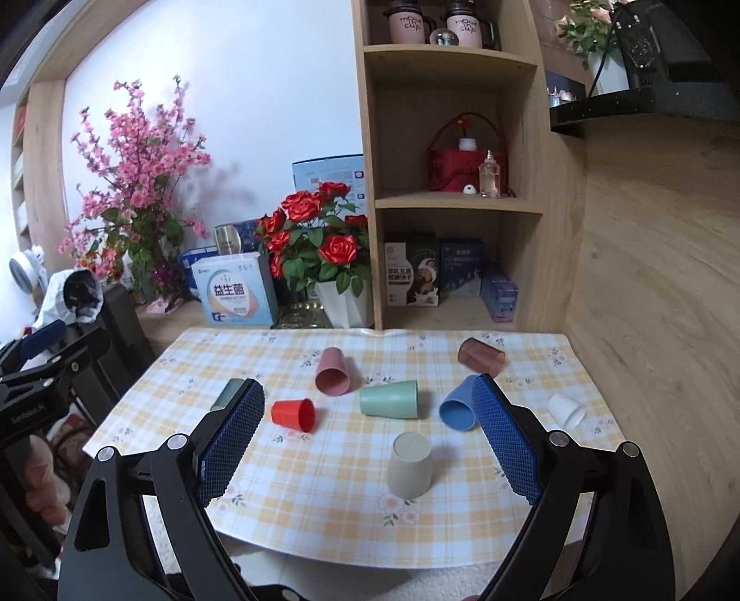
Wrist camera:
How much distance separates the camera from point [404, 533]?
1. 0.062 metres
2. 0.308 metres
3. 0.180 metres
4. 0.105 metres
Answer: 2
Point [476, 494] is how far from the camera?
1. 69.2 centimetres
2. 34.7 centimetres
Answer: 2
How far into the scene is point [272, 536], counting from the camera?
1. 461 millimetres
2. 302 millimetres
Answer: 2
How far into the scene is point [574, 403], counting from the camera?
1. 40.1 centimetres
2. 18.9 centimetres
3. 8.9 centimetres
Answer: 1
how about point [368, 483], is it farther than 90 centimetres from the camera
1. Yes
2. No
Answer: 2
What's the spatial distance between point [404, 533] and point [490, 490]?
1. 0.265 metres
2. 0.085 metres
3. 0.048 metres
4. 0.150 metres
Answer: 4
